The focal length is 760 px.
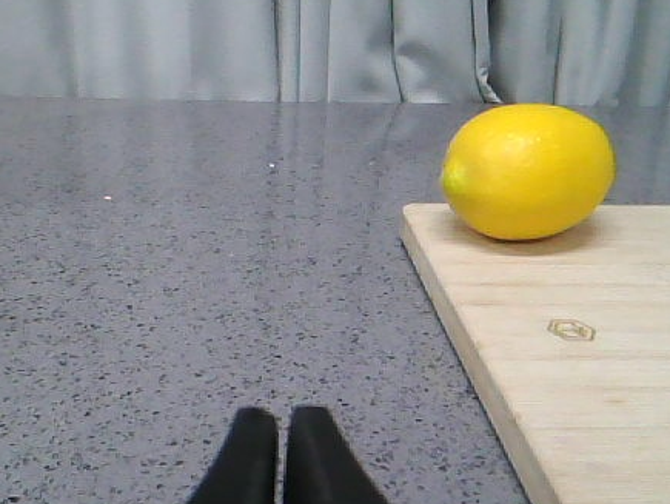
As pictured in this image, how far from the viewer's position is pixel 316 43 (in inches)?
27.62

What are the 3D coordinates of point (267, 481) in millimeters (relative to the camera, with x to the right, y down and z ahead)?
(-8, 27, 90)

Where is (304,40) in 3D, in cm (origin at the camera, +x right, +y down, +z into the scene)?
(-2.9, -19.5, 70.0)

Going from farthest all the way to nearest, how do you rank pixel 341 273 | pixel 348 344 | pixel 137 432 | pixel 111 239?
pixel 111 239
pixel 341 273
pixel 348 344
pixel 137 432

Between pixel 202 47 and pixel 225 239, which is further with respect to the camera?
pixel 202 47

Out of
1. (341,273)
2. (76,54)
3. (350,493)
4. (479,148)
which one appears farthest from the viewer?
(76,54)

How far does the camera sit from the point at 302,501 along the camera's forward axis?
3.55 inches

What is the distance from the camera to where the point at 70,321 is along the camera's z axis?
0.319m

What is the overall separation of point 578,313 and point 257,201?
0.219 metres

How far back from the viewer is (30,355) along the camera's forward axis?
293 mm

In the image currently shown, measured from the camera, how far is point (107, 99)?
69.5cm

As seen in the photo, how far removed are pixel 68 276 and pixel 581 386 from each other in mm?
232

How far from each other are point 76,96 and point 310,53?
223 mm

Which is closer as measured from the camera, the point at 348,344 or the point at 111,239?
the point at 348,344

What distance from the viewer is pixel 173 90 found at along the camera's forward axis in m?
0.708

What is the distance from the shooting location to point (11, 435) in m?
0.248

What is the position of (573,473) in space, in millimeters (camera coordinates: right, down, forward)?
(67, 62, 221)

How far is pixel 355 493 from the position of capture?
8.8cm

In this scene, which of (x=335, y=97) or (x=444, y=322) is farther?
(x=335, y=97)

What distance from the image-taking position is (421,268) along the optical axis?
1.203ft

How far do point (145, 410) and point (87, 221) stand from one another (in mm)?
188

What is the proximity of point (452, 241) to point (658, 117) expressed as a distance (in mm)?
434

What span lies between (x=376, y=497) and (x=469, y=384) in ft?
0.693
